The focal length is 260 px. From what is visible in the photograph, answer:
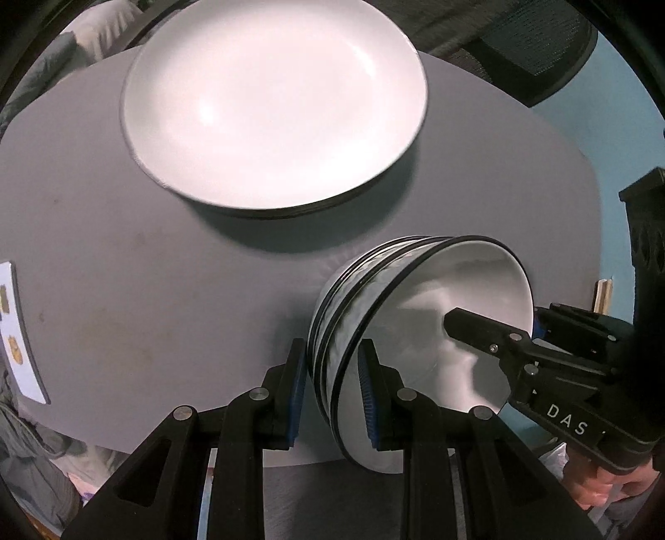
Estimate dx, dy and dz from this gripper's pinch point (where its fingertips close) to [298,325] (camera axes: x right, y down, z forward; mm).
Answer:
(-21, -5, 32)

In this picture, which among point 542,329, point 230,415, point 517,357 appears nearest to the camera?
point 230,415

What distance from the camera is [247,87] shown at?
11.6 cm

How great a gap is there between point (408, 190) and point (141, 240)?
185mm

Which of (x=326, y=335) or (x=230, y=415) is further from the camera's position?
(x=326, y=335)

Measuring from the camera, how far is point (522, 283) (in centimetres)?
10.8

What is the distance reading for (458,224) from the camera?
180mm

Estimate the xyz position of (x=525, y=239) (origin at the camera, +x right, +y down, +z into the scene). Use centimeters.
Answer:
(20.3, -4.2, 20.5)

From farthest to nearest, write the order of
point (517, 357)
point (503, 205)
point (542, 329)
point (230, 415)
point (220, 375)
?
point (503, 205) > point (220, 375) > point (542, 329) > point (517, 357) > point (230, 415)

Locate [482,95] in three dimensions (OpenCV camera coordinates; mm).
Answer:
(151, -183, 169)

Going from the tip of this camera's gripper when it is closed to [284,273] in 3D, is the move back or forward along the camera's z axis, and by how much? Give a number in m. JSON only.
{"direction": "forward", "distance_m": 0.025}

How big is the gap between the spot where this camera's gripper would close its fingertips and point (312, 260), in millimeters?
55

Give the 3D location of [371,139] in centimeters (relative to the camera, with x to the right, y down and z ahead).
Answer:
(2.2, -7.6, 12.1)

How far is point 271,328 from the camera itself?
15.9cm

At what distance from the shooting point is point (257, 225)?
0.147 m

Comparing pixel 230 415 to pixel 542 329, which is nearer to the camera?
pixel 230 415

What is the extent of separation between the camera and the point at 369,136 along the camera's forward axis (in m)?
0.123

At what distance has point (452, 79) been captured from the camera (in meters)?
0.159

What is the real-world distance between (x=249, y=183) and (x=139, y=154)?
6.4 centimetres

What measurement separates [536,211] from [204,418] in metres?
0.324

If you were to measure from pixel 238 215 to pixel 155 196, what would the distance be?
61 millimetres

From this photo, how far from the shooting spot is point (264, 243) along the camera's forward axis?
150mm

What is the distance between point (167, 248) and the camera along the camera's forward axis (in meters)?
0.136

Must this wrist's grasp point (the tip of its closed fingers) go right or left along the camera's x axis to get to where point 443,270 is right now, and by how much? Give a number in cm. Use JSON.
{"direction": "right", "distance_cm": 6.4}

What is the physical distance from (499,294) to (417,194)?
0.091 metres

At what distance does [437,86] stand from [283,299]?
0.712 ft

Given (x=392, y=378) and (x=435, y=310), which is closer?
(x=392, y=378)
